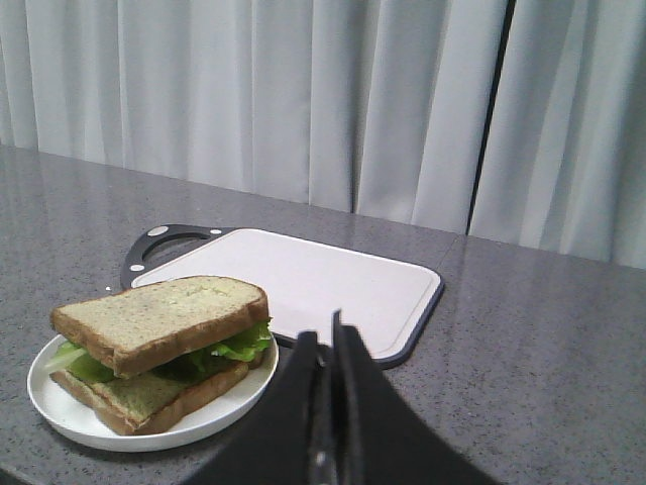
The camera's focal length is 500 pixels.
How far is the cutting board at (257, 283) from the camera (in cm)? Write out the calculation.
Real span: about 35.6 cm
Edges: (129, 253), (425, 322)
Apparent span = sqrt((425 - 129)^2 + (322 - 253)^2) = 304 px
Distance from the camera = focal length * real span / apparent span = 500 * 35.6 / 304 = 58.6 cm
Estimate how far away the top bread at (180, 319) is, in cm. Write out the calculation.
Real span: about 13.7 cm
Edges: (80, 345), (267, 298)
Apparent span = sqrt((267 - 80)^2 + (345 - 298)^2) = 193 px
Distance from the camera = focal length * real span / apparent span = 500 * 13.7 / 193 = 35.5 cm
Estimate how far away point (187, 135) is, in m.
0.97
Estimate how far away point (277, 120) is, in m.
0.87
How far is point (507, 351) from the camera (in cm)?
47.5
